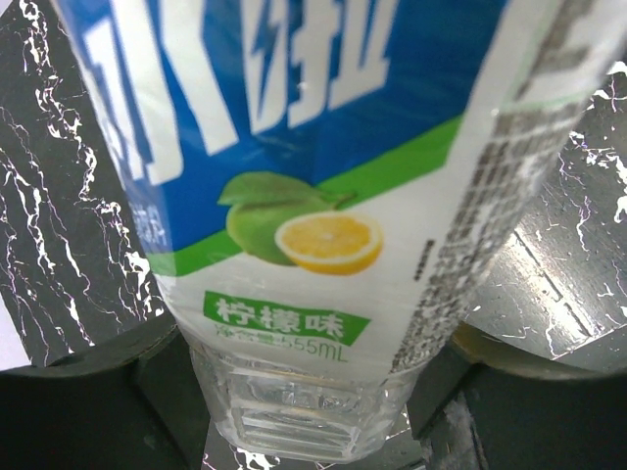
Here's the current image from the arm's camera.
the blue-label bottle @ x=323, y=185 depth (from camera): 5.3 centimetres
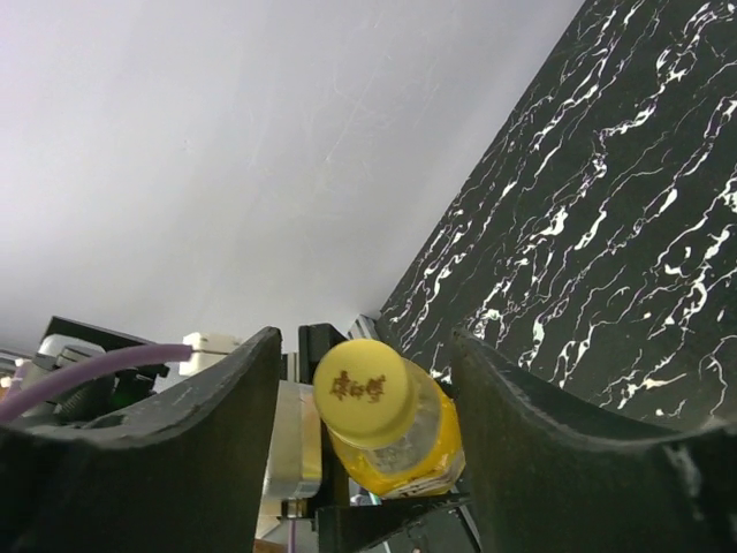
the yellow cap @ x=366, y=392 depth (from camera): 13.4 centimetres
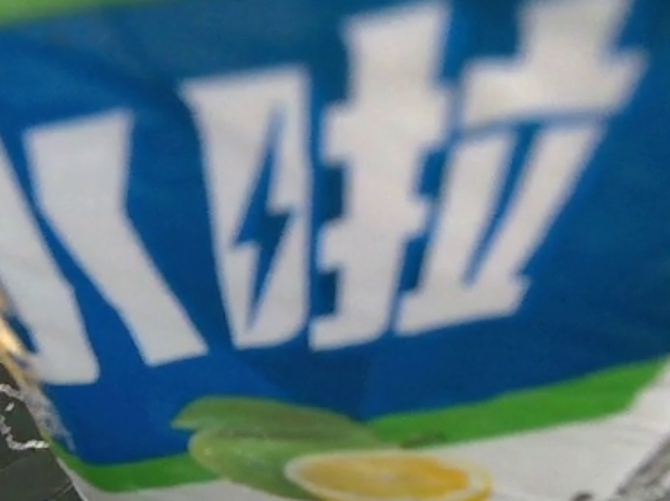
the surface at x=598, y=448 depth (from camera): 5.9 centimetres
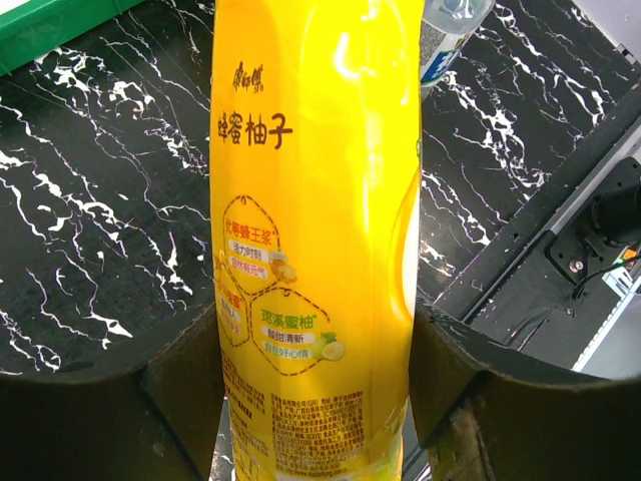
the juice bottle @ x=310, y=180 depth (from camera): 8.2 centimetres
